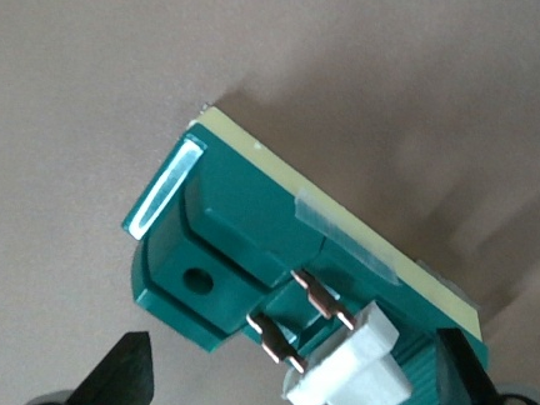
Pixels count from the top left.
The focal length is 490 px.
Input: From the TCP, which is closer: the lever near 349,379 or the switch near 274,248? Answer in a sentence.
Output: Closer one's the lever.
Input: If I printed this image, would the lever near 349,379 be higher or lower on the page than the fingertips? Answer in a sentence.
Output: The lever near 349,379 is lower in the image.
